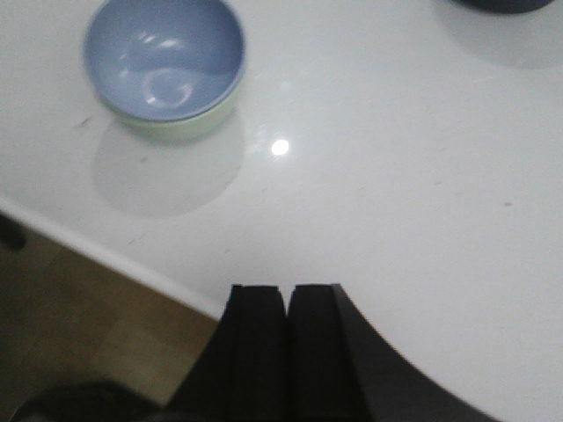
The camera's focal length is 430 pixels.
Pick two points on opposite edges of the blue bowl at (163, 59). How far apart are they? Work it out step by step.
Physical span ≈ 13.2 cm
Edges: (84, 61), (243, 61)
Span in pixels = 243 − 84 = 159 px
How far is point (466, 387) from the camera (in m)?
0.321
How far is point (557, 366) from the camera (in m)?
0.329
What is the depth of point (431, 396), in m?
0.074
